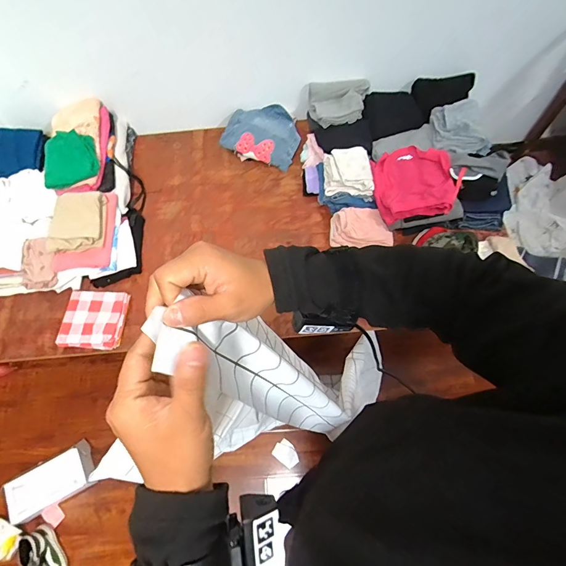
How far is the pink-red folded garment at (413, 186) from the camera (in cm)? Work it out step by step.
Endpoints: (371, 171), (466, 171)
True size ≈ 28.8 cm
Size in pixels = 466 - 371 = 95 px
Focal length ≈ 360 px
Depth = focal length × true size / size in pixels = 360 × 28.8 / 95 = 109.1 cm
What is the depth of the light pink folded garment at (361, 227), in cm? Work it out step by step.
Endpoints: (329, 234), (393, 234)
True size ≈ 20.5 cm
Size in pixels = 393 - 329 = 64 px
Depth = focal length × true size / size in pixels = 360 × 20.5 / 64 = 115.3 cm
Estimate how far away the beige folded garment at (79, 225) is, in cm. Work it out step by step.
Endpoints: (76, 192), (76, 250)
True size ≈ 18.7 cm
Size in pixels = 250 - 192 = 58 px
Depth = focal length × true size / size in pixels = 360 × 18.7 / 58 = 116.1 cm
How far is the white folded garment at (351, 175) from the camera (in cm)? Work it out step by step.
Endpoints: (323, 175), (373, 175)
True size ≈ 15.8 cm
Size in pixels = 373 - 323 = 50 px
Depth = focal length × true size / size in pixels = 360 × 15.8 / 50 = 113.8 cm
